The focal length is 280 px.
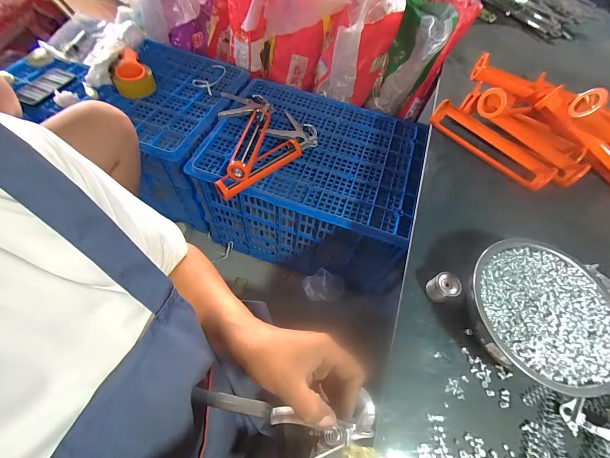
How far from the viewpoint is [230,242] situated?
1.014 meters

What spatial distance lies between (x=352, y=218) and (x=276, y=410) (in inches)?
19.97

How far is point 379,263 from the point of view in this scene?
778 millimetres

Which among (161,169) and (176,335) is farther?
(161,169)

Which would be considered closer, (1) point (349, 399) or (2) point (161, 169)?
(1) point (349, 399)

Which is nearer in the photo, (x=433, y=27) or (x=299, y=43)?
(x=433, y=27)

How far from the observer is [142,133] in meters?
0.791

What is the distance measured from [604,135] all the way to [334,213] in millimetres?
543

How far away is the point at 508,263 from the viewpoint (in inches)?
15.09

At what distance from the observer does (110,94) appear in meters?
0.859

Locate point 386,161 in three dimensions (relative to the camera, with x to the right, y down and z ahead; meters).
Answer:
(0.232, -0.192, 0.802)

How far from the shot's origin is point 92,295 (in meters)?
0.205

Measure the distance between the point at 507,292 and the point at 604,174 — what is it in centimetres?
42.8

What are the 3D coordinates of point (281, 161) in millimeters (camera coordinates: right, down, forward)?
(-62, -178, 739)

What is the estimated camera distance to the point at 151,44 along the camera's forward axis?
102.2cm

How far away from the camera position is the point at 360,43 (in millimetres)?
803

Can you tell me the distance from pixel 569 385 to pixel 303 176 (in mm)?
632

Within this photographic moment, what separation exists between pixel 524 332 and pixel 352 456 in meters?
0.253

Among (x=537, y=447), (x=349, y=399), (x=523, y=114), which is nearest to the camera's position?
(x=349, y=399)

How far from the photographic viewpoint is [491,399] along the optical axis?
0.355 m

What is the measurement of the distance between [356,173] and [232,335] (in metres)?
0.615

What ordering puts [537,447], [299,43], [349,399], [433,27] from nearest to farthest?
[349,399] < [537,447] < [433,27] < [299,43]

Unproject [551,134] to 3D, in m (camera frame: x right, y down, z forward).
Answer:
(0.520, -0.199, 0.592)
